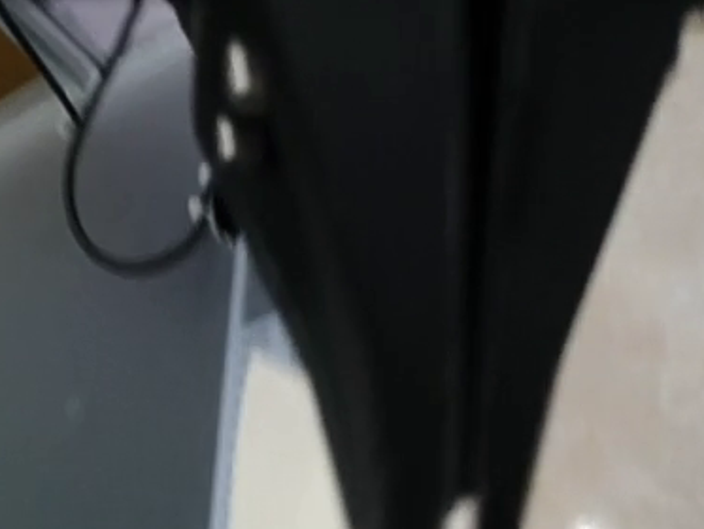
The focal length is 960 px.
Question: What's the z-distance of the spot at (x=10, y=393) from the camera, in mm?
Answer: approximately 541 millimetres

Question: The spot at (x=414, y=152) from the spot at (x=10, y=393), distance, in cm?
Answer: approximately 51.1 centimetres

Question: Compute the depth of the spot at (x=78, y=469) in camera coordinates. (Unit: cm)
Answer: approximately 47.1 centimetres

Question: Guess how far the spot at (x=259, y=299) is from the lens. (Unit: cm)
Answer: approximately 46.7 centimetres

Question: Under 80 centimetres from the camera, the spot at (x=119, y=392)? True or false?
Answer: true

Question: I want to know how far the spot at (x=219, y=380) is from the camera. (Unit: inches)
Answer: approximately 17.7 inches

